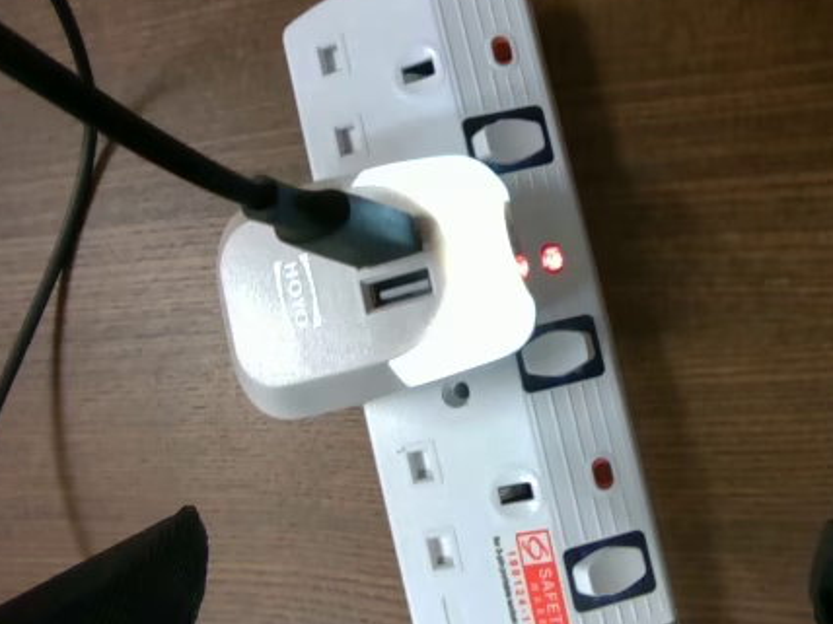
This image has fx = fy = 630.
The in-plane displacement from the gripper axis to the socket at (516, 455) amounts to 2 millimeters right and 23 millimeters down.
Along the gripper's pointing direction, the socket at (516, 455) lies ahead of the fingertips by 55 millimeters.
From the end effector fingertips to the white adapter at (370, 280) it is 59 millimeters.
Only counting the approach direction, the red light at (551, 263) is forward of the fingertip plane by 76 millimeters.
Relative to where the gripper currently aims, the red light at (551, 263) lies 10 millimeters right and 19 millimeters up.
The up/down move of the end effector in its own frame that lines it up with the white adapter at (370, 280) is 26 millimeters up.
